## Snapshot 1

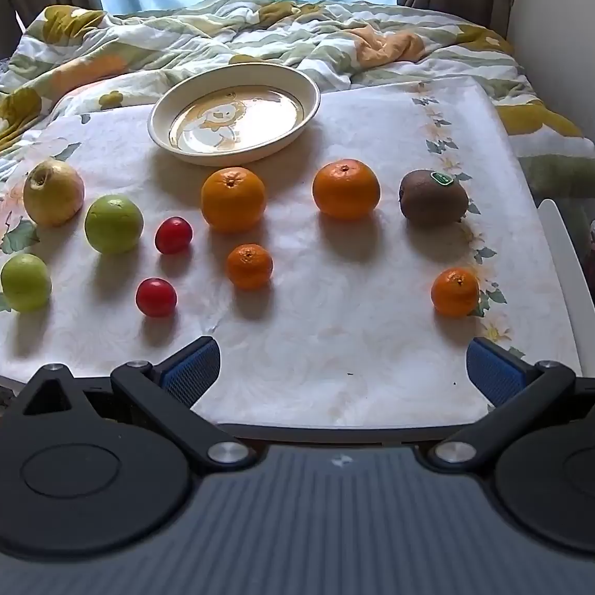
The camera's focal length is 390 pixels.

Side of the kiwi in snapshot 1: right.
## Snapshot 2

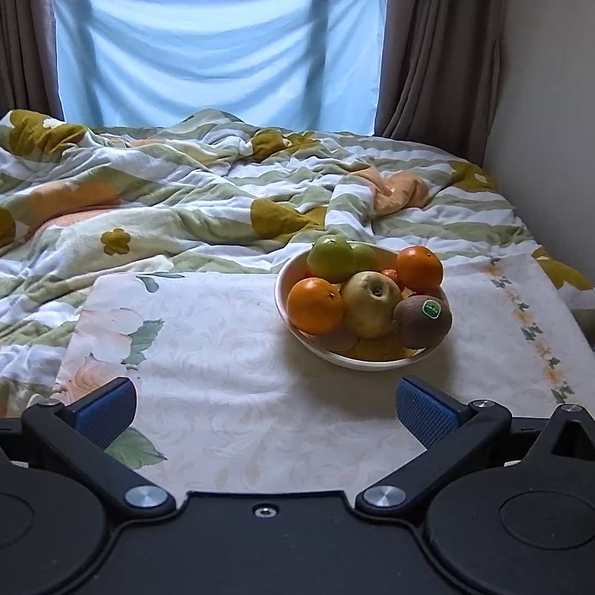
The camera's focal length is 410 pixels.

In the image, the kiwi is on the right.
